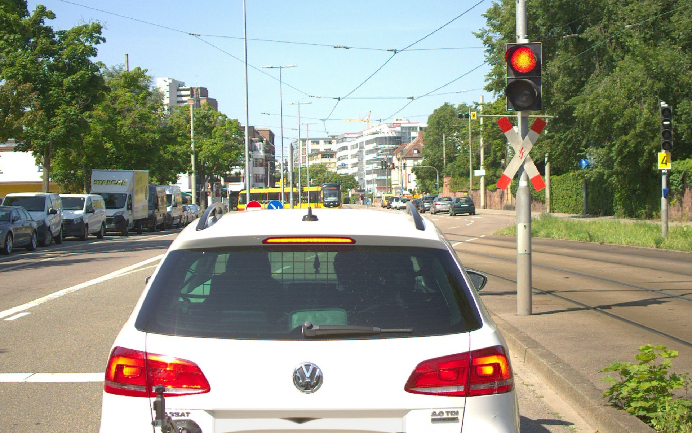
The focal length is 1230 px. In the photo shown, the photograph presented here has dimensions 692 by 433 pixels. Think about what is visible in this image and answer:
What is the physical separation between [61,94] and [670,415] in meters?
50.4

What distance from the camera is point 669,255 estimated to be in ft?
87.5

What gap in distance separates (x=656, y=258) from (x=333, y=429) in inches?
878

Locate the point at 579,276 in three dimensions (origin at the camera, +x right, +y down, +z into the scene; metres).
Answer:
(3.91, 1.06, 20.50)

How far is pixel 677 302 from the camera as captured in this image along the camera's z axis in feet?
50.5

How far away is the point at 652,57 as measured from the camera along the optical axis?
5122cm

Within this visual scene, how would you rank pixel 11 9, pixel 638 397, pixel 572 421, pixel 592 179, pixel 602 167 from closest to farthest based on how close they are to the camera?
pixel 638 397, pixel 572 421, pixel 11 9, pixel 602 167, pixel 592 179

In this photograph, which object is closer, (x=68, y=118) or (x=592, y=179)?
(x=68, y=118)

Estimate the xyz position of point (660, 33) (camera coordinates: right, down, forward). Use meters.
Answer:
(13.55, -7.58, 52.89)

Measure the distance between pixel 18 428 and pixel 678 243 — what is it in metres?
22.6

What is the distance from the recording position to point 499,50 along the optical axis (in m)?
63.3

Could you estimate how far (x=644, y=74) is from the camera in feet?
170

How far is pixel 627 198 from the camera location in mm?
60567

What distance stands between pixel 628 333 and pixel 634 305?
299cm

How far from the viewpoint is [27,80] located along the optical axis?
1820 inches

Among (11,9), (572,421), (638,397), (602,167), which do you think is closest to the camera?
(638,397)

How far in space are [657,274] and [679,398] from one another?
13.0 meters

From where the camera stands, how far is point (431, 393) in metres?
4.49

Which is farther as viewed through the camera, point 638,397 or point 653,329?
point 653,329

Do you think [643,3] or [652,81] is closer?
[652,81]

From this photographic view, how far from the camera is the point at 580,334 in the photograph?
1199 cm

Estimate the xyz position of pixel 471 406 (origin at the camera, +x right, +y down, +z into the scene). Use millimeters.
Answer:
(465, 698, 4479)

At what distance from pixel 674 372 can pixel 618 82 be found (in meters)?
45.2
